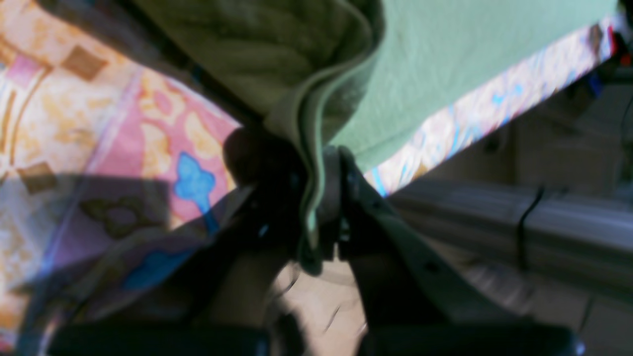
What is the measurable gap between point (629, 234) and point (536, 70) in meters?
0.147

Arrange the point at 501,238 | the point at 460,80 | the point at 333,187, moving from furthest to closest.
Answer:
1. the point at 501,238
2. the point at 460,80
3. the point at 333,187

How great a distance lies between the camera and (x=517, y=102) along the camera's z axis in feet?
0.635

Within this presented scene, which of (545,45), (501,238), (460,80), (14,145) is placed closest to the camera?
(14,145)

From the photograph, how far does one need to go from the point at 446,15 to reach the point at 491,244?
21.2 centimetres

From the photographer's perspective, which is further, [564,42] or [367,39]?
[564,42]

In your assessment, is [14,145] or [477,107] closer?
[14,145]

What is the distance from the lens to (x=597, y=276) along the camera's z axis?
0.204m

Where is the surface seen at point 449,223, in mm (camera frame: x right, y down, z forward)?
(138, 45, 287)

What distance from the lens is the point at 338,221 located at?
96 millimetres

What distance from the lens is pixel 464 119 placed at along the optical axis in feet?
0.532

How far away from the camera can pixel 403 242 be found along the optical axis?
0.072 metres

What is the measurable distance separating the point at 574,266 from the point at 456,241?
0.096m

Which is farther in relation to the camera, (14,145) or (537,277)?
(537,277)

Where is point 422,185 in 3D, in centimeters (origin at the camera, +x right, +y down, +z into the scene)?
(12.0, 0.6, 31.7)

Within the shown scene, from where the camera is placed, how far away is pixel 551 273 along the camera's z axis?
0.224 m

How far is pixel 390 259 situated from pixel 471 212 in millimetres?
232

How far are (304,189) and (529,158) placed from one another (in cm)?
201.8

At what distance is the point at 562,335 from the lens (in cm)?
4.0

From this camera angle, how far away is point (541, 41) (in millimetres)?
196

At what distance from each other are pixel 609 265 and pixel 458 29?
0.211 meters

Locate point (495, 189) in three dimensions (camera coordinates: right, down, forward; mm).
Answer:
(180, 9, 275)

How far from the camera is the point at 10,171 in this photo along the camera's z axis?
0.201ft
